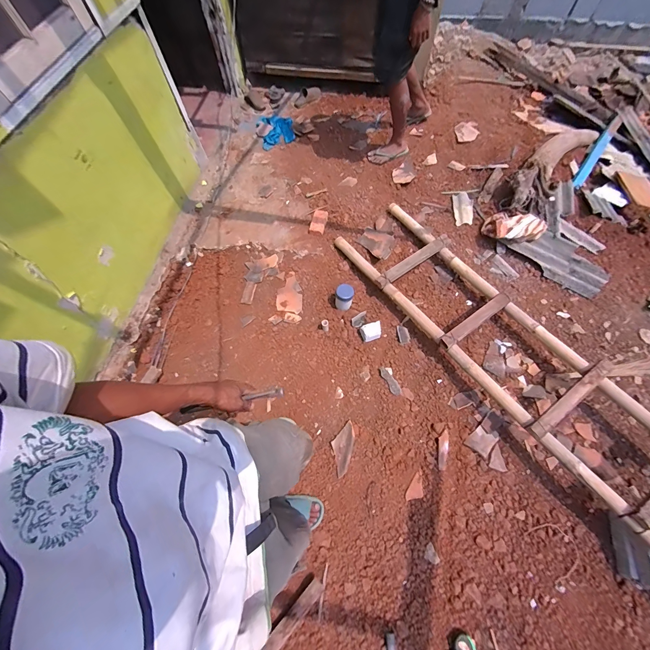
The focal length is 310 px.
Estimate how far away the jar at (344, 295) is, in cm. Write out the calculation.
Edges: (344, 283), (344, 311)
Actual size ~ 14.6 cm
Size in pixels = 311 - 283 = 28 px
Depth = focal length * actual size / size in pixels = 310 * 14.6 / 28 = 161.6 cm
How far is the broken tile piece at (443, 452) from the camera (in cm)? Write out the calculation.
Edges: (443, 430), (443, 470)
Actual size ~ 17.3 cm
Size in pixels = 470 - 430 = 40 px
Depth = focal length * actual size / size in pixels = 310 * 17.3 / 40 = 134.1 cm
